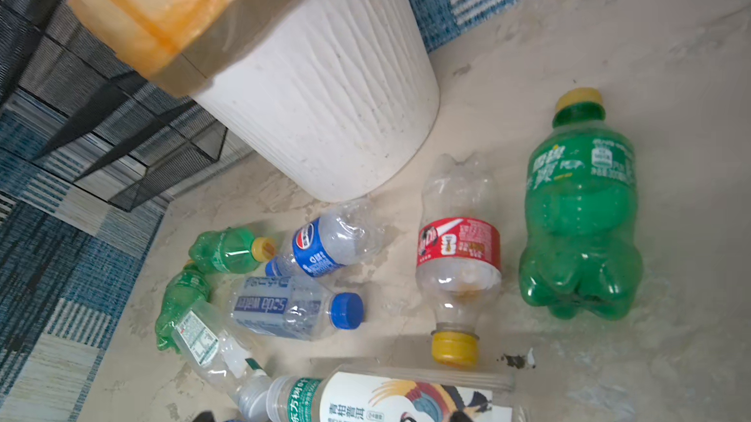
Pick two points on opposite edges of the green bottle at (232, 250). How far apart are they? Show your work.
True size ≈ 5.8 cm
Endpoints: (232, 228), (232, 273)
Size in pixels = 273 - 228 = 45 px
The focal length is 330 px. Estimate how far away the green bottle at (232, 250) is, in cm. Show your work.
Distance from the camera = focal length * true size / size in pixels = 330 * 5.8 / 45 = 42.5 cm
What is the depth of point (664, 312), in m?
0.199
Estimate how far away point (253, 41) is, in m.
0.252
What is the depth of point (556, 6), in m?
0.357
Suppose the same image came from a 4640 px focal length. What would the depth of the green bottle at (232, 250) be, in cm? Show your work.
Distance from the camera = focal length * true size / size in pixels = 4640 * 5.8 / 45 = 598.0 cm
